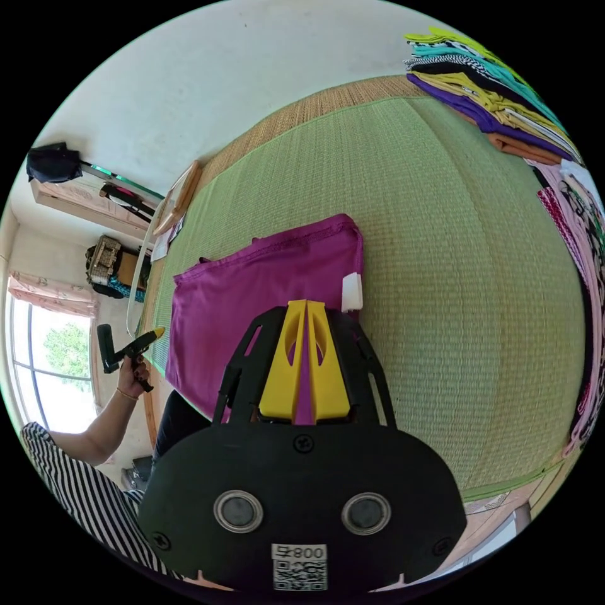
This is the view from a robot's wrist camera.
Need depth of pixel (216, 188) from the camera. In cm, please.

Around 55 centimeters.

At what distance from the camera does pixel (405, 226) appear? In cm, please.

Around 21 centimeters.

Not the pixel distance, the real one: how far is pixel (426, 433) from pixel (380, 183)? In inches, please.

Around 14 inches.

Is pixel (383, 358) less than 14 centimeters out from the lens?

No.

